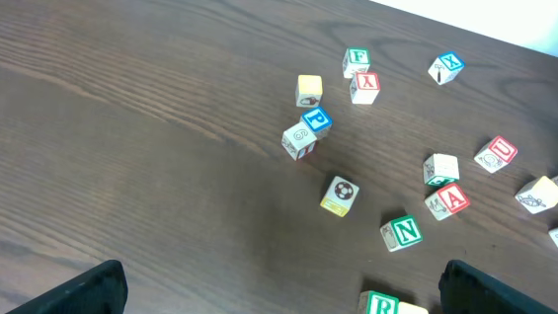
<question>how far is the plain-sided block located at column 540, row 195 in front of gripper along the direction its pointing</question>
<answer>25.4 centimeters.</answer>
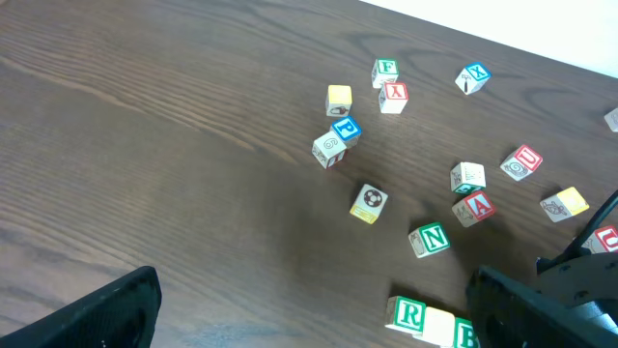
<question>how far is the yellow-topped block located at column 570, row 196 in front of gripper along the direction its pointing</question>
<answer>25.9 centimeters.</answer>
